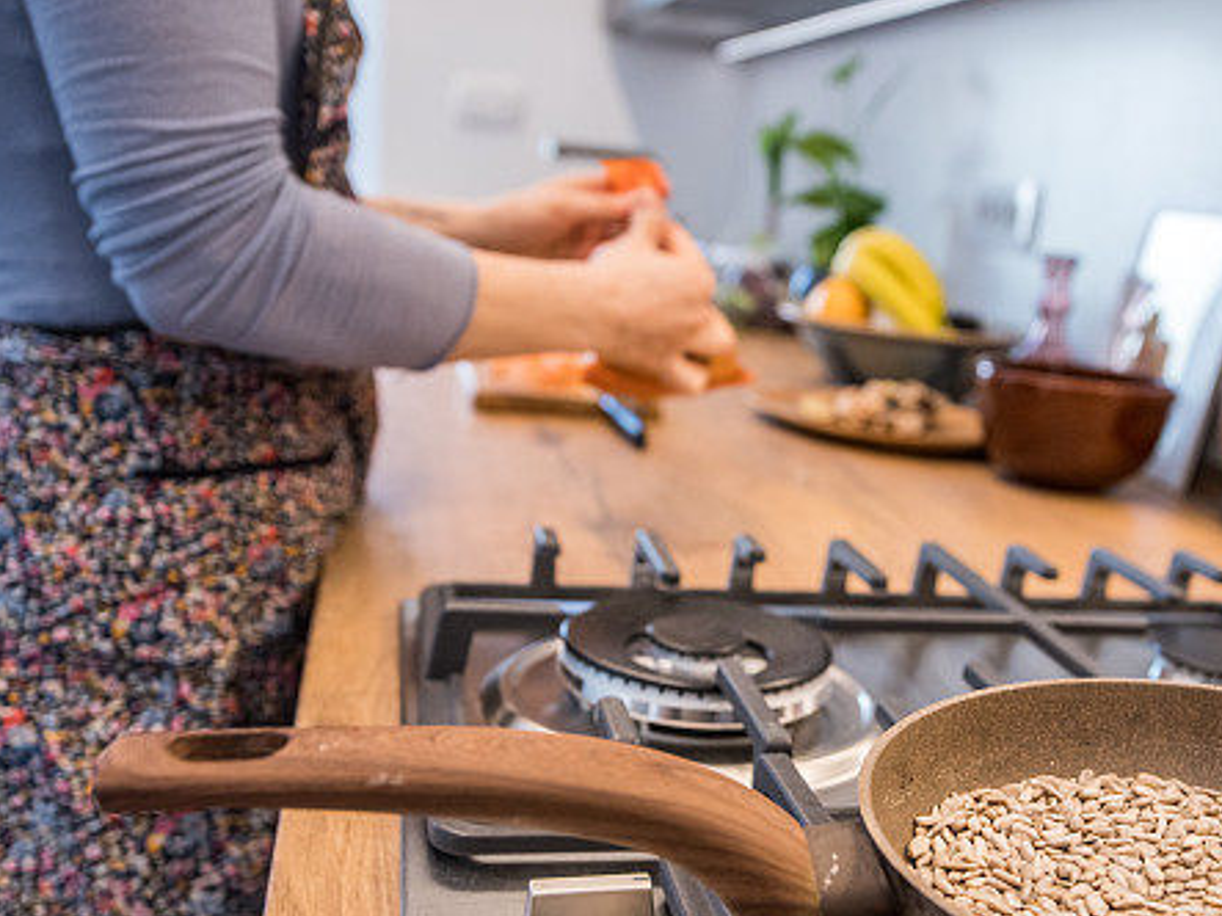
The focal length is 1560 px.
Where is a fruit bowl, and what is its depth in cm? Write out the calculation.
Location: (900, 351)
Edges: (795, 332), (1013, 343)
Size in the image = √((1013 − 795)² + (343 − 332)²) = 218 px
True size ≈ 25.6 cm
Distance = focal length × true size ÷ size in the image = 1560 × 25.6 ÷ 218 = 183.2 cm
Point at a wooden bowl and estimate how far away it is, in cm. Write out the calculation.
Location: (1068, 423)
Edges: (980, 412), (1159, 431)
Size in the image = √((1159 − 980)² + (431 − 412)²) = 180 px
True size ≈ 16.8 cm
Distance = focal length × true size ÷ size in the image = 1560 × 16.8 ÷ 180 = 145.6 cm
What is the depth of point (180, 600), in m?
0.98
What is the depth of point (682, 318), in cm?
114.6
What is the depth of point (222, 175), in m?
0.90
